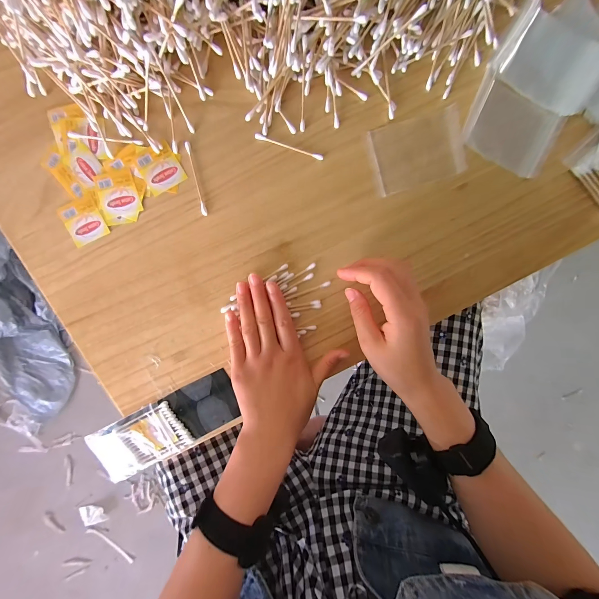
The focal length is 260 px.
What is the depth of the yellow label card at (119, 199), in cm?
26.4
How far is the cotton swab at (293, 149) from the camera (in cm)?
26.7
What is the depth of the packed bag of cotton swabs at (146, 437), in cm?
30.1
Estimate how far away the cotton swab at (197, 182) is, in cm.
26.6
